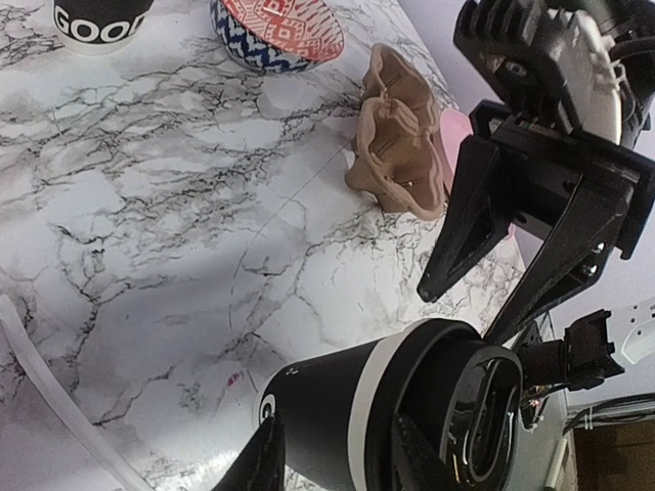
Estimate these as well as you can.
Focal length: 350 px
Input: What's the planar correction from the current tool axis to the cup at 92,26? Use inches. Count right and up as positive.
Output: [-5.7, 5.9]
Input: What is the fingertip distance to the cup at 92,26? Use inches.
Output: 9.5
